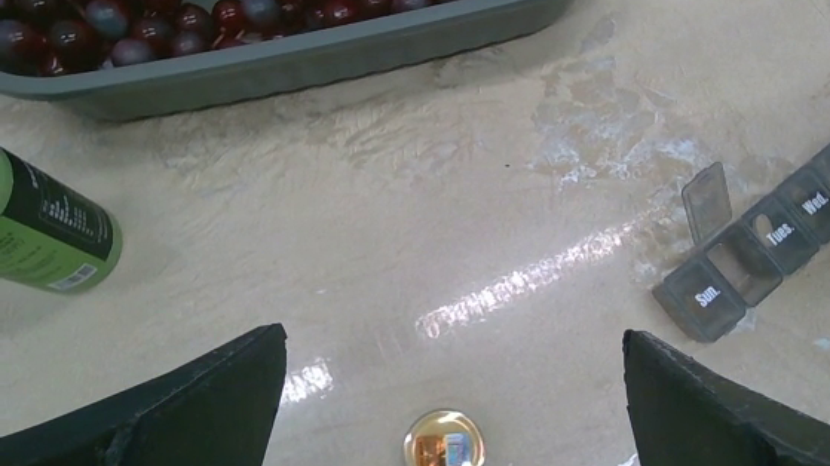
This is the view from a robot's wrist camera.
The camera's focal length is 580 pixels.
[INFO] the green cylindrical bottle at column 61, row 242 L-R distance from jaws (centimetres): left 17.8
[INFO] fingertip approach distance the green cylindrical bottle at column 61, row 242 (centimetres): 9.0
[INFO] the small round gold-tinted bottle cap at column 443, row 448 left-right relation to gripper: left
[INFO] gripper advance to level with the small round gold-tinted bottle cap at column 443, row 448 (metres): 0.029
